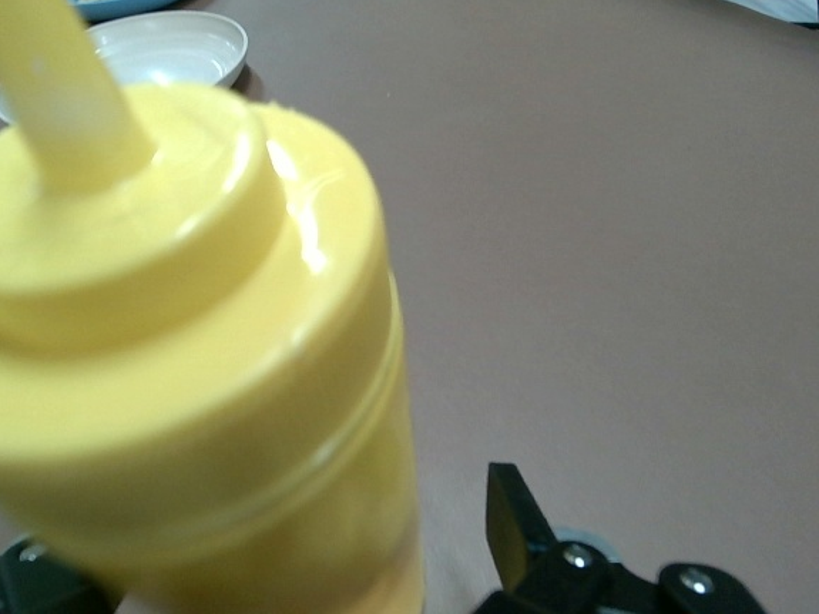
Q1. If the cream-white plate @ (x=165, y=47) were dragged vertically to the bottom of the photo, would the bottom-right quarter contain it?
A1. no

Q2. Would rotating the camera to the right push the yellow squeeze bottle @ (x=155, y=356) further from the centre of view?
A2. yes

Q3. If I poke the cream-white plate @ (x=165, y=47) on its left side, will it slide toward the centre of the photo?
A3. yes

